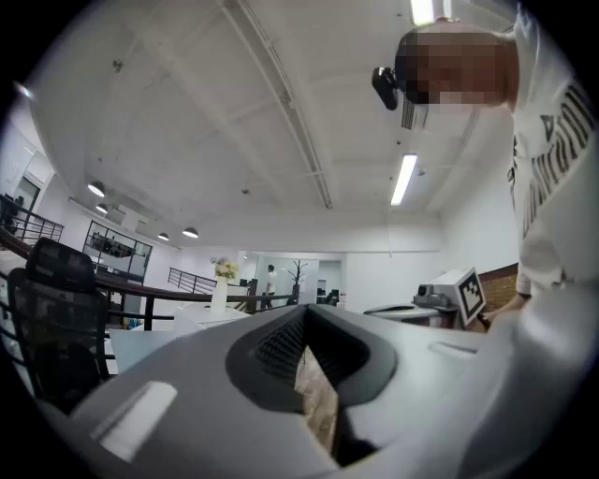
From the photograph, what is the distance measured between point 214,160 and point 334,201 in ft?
9.953

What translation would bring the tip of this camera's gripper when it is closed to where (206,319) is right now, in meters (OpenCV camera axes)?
(-0.513, 0.380, 0.483)

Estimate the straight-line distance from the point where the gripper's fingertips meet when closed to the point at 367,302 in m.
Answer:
3.423

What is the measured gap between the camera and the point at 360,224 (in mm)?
3392

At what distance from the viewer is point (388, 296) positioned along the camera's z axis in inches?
108.08

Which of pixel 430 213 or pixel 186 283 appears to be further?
pixel 186 283

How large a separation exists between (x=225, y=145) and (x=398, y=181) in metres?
3.173

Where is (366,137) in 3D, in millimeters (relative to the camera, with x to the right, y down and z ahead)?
(1016, -1584, 1852)

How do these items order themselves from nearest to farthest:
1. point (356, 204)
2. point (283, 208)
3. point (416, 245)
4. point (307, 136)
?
point (307, 136) < point (416, 245) < point (356, 204) < point (283, 208)

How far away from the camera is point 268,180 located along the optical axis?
310.9cm

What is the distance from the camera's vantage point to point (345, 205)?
3670mm

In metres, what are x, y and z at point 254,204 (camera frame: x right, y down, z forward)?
(-1.562, -1.066, 4.345)

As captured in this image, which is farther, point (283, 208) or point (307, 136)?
point (283, 208)

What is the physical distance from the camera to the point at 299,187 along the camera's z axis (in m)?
3.408

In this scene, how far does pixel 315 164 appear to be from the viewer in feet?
7.773

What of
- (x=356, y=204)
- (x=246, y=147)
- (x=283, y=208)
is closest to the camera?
(x=246, y=147)

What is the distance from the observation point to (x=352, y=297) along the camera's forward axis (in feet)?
9.821

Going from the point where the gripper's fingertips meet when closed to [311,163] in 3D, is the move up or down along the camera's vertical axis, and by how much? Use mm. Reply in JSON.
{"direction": "up", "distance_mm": 1460}

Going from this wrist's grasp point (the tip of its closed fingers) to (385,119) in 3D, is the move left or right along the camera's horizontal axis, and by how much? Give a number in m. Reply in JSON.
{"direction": "right", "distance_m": 1.167}

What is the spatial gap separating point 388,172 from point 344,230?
1676 mm

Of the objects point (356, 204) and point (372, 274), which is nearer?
point (372, 274)

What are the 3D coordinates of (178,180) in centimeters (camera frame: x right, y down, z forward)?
(-348.6, -161.1, 302.7)

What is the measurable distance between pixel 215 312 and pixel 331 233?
315.0cm

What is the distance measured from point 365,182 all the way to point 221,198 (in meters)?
4.057

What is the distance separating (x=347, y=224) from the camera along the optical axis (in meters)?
3.496

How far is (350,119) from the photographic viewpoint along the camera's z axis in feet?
5.333

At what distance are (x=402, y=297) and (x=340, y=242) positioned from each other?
6.464 feet
